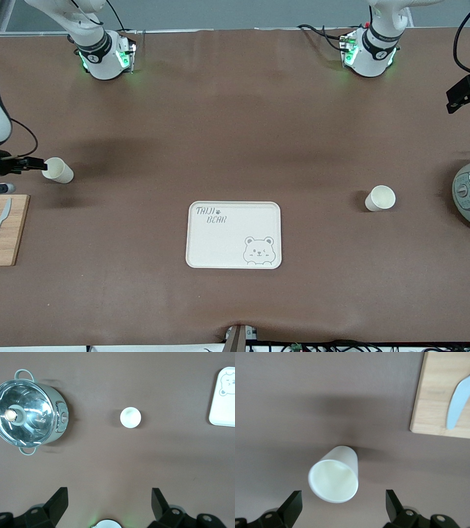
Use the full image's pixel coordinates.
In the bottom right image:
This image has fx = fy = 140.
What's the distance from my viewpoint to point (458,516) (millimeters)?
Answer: 297 mm.
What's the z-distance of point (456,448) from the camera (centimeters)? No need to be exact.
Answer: 25 cm.
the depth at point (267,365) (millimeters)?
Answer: 245 mm.
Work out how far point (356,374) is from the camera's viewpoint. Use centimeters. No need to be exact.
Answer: 23 cm.
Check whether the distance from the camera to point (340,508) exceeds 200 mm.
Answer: Yes.
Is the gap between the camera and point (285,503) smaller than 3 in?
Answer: No.
